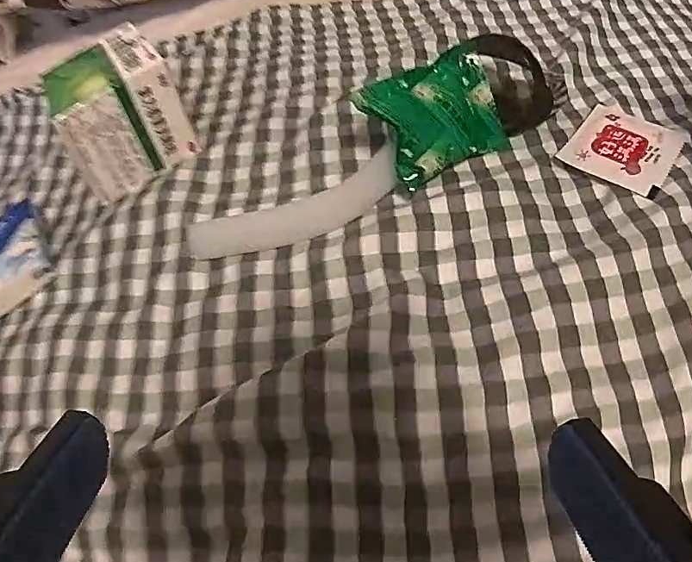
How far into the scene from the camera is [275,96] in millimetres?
360

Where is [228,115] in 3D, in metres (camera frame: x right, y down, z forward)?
(-0.083, -0.117, 0.358)

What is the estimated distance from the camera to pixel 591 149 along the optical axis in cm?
27.8

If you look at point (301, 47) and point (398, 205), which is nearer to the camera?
point (398, 205)

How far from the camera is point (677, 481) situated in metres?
0.175

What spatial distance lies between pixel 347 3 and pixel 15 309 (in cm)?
37.0

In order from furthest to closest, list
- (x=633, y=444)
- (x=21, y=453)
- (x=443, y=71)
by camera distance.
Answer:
(x=443, y=71) > (x=21, y=453) > (x=633, y=444)

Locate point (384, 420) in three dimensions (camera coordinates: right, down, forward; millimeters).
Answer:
(16, 55, 207)

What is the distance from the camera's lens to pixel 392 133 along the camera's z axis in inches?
11.00

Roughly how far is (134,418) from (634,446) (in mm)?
221

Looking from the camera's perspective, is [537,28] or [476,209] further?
[537,28]

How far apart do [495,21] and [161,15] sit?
0.360m

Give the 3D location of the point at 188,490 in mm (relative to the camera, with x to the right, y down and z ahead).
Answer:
(-66, 89, 206)

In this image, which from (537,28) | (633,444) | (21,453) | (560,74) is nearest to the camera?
(633,444)

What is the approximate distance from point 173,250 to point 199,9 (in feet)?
1.127

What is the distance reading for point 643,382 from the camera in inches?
7.85

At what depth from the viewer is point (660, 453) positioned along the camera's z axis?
18.1cm

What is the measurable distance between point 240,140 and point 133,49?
0.093m

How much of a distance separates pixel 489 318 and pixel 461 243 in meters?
0.046

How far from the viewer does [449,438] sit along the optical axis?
0.205 meters

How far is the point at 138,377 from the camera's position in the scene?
24.5 cm

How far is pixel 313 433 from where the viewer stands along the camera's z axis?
20.7cm

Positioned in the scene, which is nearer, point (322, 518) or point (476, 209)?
point (322, 518)
